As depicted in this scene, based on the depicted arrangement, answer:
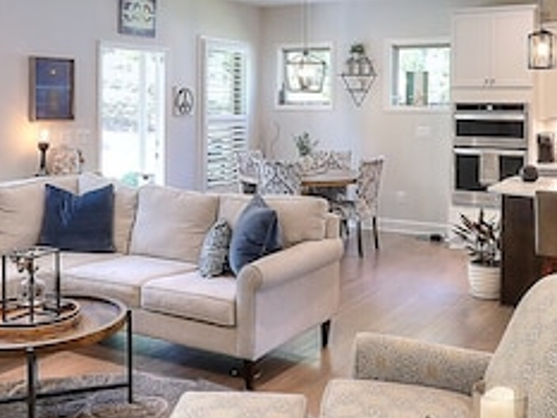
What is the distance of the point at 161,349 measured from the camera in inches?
180

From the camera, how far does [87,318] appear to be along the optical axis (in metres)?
3.57

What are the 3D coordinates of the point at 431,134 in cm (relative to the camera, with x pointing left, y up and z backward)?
(-174, 86, -805)

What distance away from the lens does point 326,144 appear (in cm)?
881

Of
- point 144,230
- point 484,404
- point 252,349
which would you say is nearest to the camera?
point 484,404

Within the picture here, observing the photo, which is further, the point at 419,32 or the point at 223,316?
the point at 419,32

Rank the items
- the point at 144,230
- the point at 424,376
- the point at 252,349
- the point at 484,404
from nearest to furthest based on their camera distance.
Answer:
1. the point at 484,404
2. the point at 424,376
3. the point at 252,349
4. the point at 144,230

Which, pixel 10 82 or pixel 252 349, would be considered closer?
pixel 252 349

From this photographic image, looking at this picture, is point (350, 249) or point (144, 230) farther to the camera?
point (350, 249)

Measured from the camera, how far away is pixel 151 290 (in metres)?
4.19

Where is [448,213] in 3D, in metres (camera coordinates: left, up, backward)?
(-1.86, -0.03, -7.84)

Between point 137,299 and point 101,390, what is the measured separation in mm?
582

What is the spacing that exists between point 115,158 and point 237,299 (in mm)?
3695

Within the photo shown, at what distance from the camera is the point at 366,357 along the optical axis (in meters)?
2.84

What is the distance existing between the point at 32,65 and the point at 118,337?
8.69ft

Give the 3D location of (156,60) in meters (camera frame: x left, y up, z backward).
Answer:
(1.27, 1.57, -7.47)

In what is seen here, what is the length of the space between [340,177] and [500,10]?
92.3 inches

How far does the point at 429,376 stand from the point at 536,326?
22.1 inches

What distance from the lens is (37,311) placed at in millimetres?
3512

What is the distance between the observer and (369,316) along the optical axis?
5.21 meters

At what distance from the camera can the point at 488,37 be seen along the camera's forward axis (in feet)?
23.4

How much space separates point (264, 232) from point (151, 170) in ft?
11.9

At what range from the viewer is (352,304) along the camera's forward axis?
5.50 meters
